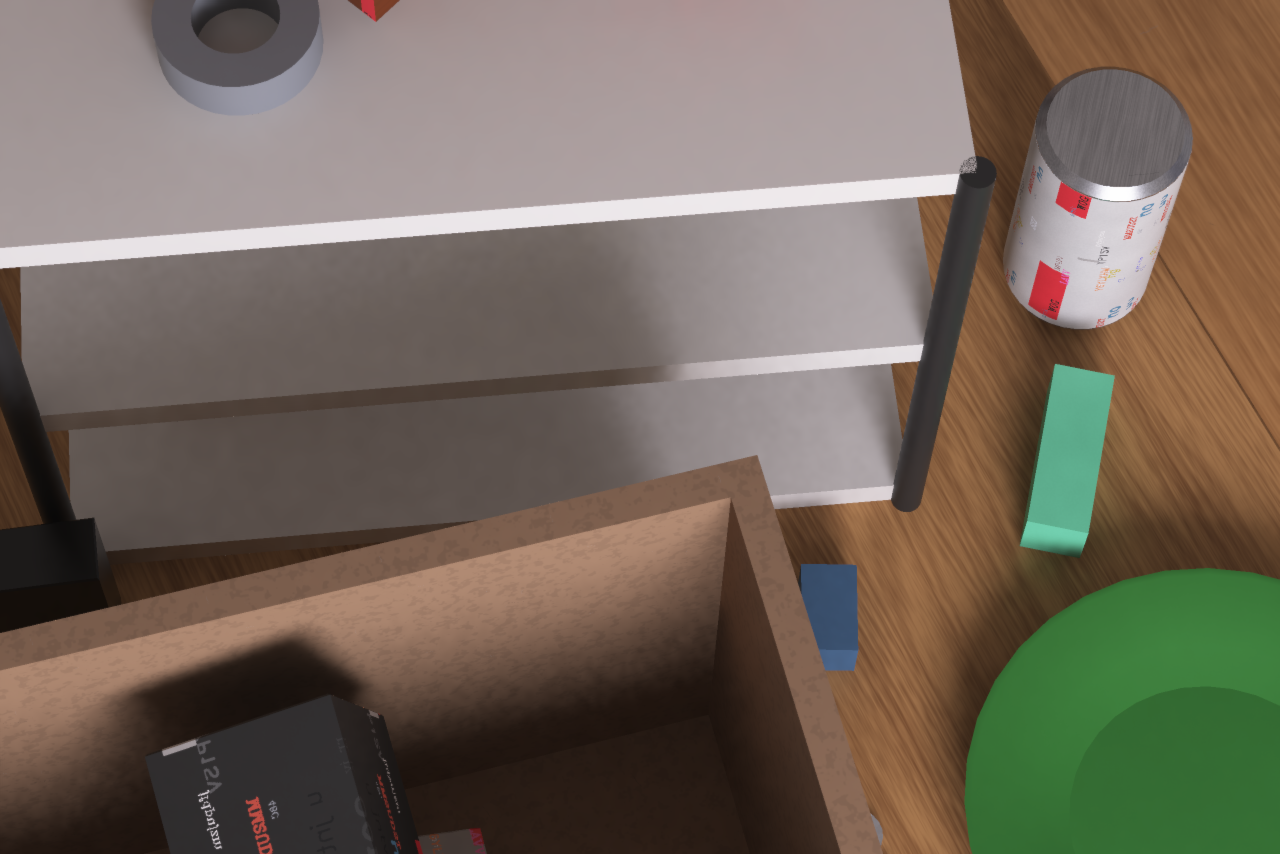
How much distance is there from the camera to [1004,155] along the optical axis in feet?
4.772

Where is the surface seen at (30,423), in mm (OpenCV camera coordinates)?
(-235, -1, 1218)

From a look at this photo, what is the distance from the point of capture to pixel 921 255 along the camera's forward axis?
126.3cm

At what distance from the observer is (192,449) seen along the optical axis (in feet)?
4.479

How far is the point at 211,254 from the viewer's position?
1.258 m

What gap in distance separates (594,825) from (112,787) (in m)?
0.205

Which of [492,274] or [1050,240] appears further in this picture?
[1050,240]

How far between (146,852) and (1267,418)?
102.7cm

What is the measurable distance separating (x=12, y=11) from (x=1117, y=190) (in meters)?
0.458

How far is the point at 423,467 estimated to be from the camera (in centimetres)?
136.3

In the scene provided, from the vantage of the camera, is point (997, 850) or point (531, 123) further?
point (997, 850)

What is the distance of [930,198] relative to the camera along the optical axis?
56.84 inches

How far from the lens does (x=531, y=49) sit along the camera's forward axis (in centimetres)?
114.8

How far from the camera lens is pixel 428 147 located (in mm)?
1129

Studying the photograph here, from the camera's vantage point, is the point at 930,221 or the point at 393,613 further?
the point at 930,221

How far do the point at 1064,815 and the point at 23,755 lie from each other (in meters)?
0.430

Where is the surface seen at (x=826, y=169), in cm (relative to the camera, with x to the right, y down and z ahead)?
(6.7, -9.2, 112.8)

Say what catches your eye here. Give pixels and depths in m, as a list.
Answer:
- block [832,611]: 1.327 m
- can [1095,196]: 1.308 m
